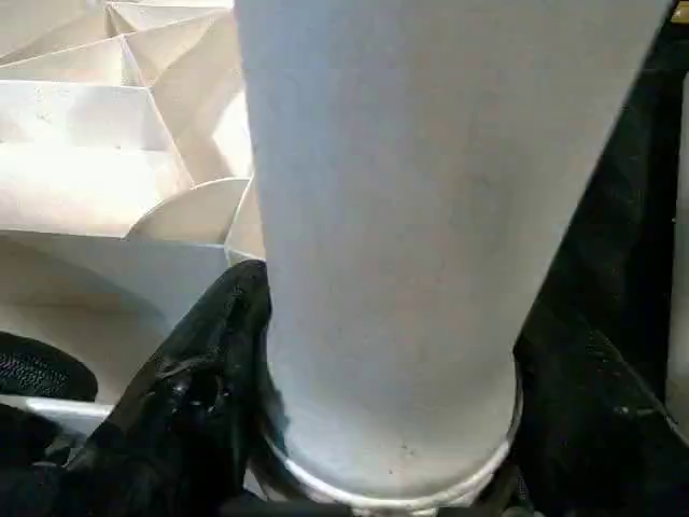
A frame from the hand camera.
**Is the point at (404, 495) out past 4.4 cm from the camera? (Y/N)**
Y.

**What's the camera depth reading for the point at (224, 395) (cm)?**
7.3 cm.

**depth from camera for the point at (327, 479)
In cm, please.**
7.7 cm.

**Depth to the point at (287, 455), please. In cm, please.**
8.0 cm.

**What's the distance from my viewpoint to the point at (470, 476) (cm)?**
7.7 cm.

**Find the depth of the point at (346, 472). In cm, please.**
7.6 cm.

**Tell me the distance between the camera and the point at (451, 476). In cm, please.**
7.6 cm.

